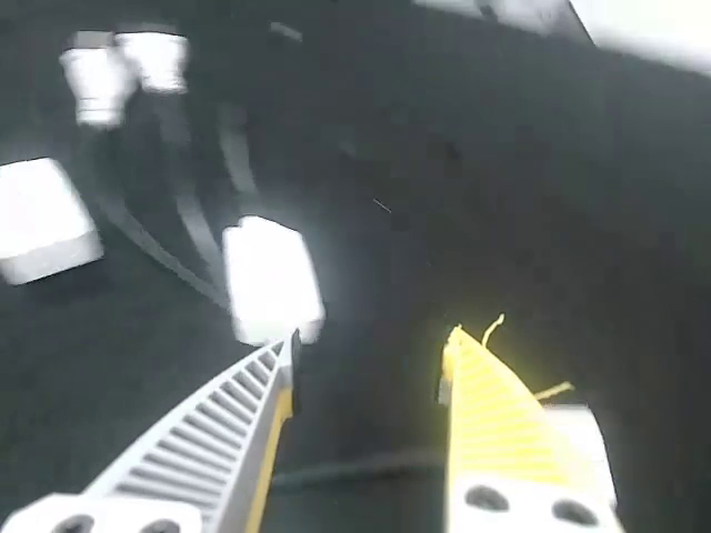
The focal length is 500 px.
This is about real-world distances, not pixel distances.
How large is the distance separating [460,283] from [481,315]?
0.019 metres

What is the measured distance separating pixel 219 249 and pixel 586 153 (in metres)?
0.242

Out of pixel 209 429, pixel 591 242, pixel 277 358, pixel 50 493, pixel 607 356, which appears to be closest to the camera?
pixel 209 429

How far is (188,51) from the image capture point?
0.974ft

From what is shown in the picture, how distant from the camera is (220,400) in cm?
9.6

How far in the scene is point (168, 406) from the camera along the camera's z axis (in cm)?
18.6

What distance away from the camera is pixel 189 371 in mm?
194

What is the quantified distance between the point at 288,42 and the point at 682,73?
320mm

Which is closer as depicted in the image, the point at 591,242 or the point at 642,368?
the point at 642,368

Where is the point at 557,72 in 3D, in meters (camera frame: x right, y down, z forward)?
(0.155, -0.135, 0.368)

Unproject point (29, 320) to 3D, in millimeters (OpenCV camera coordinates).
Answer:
(-118, 23, 191)

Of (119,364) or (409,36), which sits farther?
(409,36)

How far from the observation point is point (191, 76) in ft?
0.938

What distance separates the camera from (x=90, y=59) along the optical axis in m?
0.277

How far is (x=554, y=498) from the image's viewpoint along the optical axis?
75 mm

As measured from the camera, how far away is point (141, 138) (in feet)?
0.828

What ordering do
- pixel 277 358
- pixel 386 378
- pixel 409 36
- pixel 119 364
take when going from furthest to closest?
1. pixel 409 36
2. pixel 386 378
3. pixel 119 364
4. pixel 277 358

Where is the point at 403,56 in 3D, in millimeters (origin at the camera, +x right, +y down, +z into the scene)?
(41, -136, 341)

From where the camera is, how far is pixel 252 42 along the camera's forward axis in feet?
1.033

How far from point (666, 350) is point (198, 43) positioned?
0.308 m

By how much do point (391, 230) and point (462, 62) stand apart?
16.5 cm

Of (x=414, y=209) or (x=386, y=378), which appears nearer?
(x=386, y=378)

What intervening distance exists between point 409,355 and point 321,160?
11.6cm
